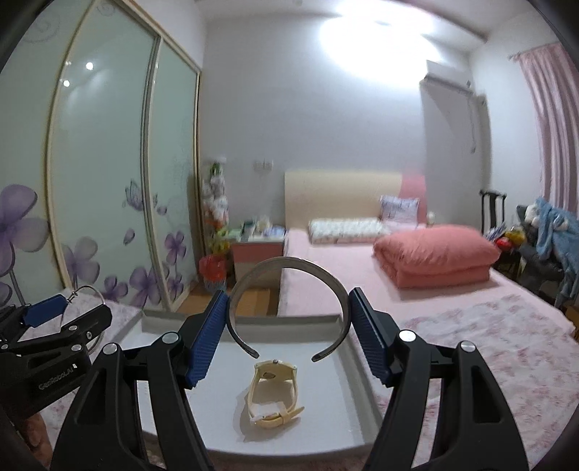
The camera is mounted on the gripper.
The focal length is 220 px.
Question: How much further from the camera does pixel <187, 115> appear to be than pixel <470, 293>? Round it.
Answer: 0.9 meters.

Question: what depth is pixel <220, 303> at
Round it.
Answer: 0.1 meters.

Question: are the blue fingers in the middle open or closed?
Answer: open, spread apart

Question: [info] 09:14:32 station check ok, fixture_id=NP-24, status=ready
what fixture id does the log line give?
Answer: the fixture id is NP-24.

Question: Let me know whether the spot seen at <273, 395> is farther from the camera than 0.1 meters. Answer yes or no.
Answer: Yes.

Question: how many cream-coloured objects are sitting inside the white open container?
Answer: just one

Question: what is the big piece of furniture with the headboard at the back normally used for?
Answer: it's normally used for sleeping on.

Question: Between pixel <306, 182> and the grey headband seen at <290, 262>, how far is it? Round it.
Answer: 2.0 meters.

